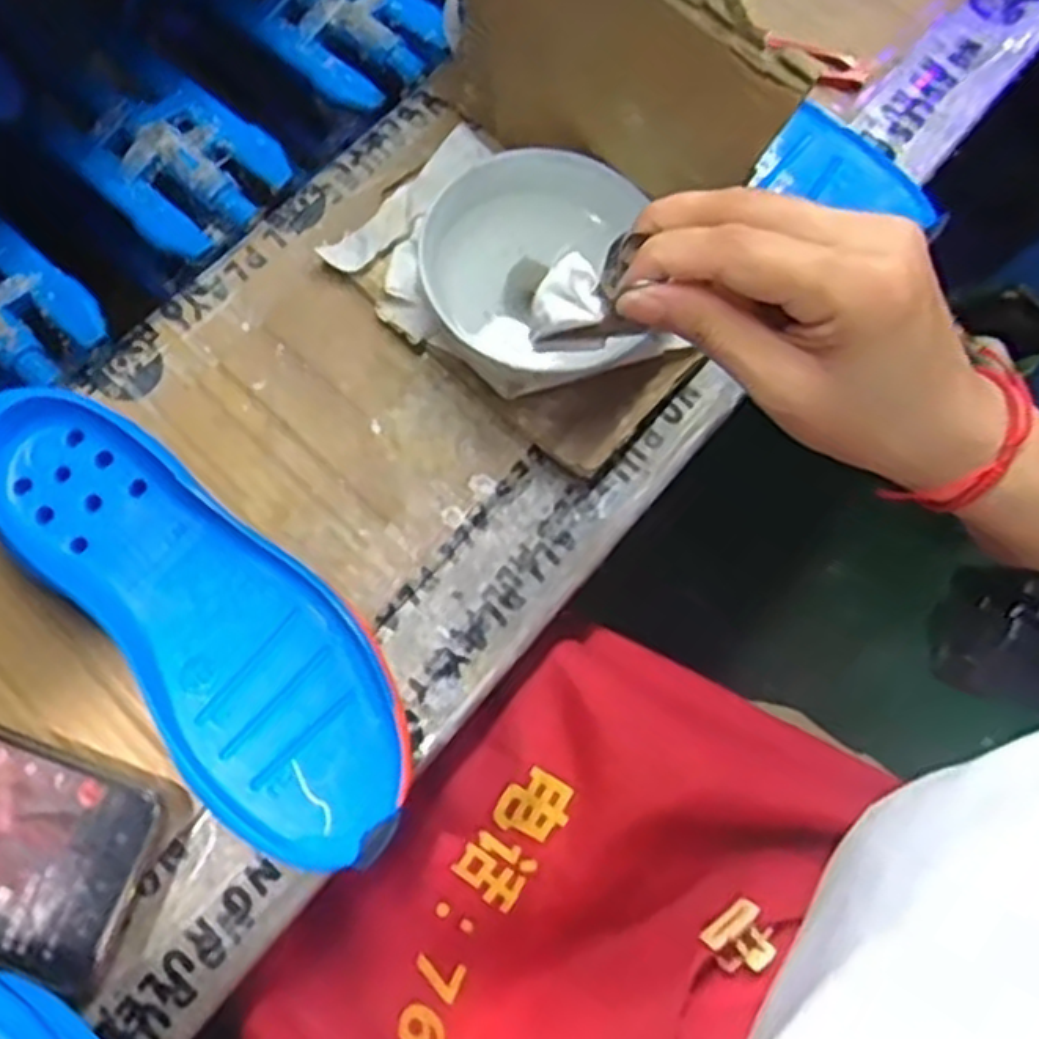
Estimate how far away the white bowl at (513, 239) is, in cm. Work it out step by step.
Endpoints: (532, 147), (532, 378)
Real span ≈ 10.9 cm
Span in the image = 378 − 147 = 231 px
Focal length ≈ 960 px
Depth = focal length × real span / span in the image = 960 × 10.9 / 231 = 45.3 cm
